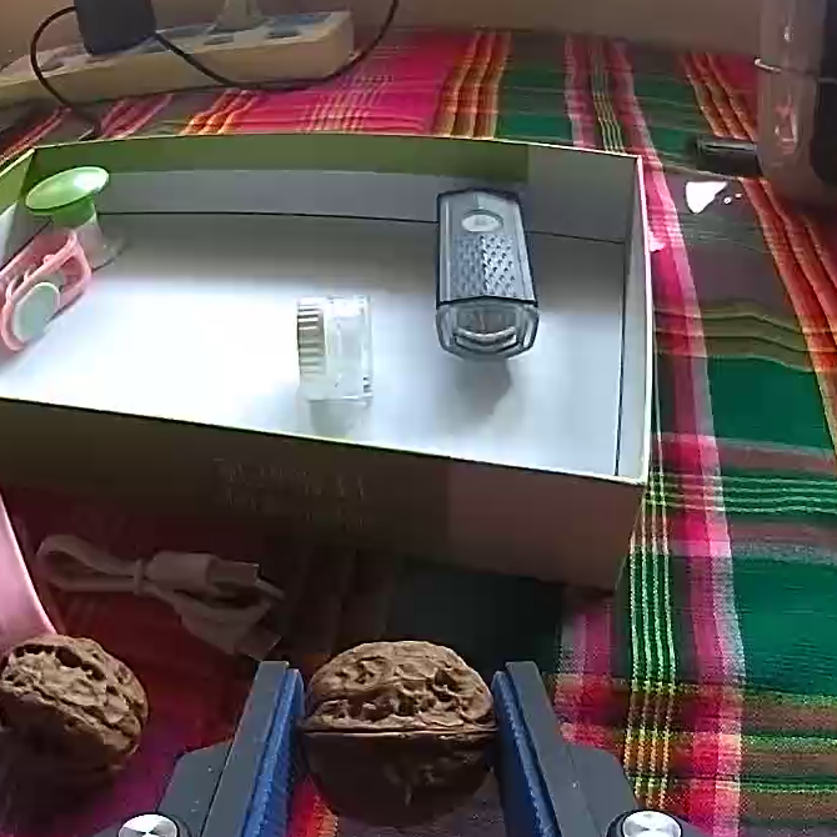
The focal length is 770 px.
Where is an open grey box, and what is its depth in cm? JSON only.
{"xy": [520, 506], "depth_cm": 14.8}
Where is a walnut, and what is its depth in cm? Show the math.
Pixel: (401, 743)
Edge pixels: (303, 747), (494, 717)
Apparent size = √((494 − 303)² + (747 − 717)²) = 193 px
Actual size ≈ 2.8 cm
Depth = focal length × actual size / apparent size = 770 × 2.8 / 193 = 11.2 cm
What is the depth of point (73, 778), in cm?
13.2
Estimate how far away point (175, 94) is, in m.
0.407
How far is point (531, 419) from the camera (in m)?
0.197
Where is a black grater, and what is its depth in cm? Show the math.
Pixel: (485, 269)
Edge pixels: (436, 273), (532, 273)
Apparent size = 532 − 436 = 96 px
Actual size ≈ 2.6 cm
Depth = focal length × actual size / apparent size = 770 × 2.6 / 96 = 20.9 cm
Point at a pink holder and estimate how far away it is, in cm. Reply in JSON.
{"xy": [33, 300], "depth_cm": 23.1}
